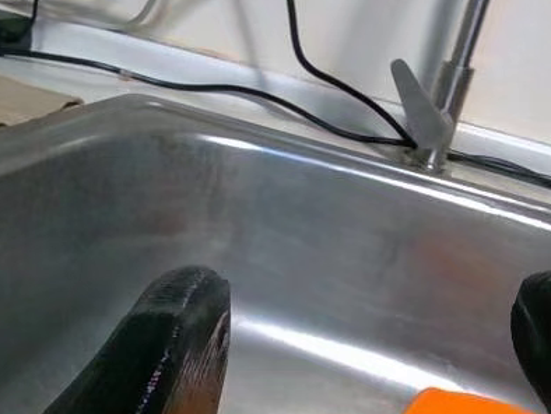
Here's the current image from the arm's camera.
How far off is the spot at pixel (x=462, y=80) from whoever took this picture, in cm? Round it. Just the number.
44
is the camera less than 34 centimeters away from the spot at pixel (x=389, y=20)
No
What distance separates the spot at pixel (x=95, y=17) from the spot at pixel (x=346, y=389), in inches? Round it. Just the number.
16
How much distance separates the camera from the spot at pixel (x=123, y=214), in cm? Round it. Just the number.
43
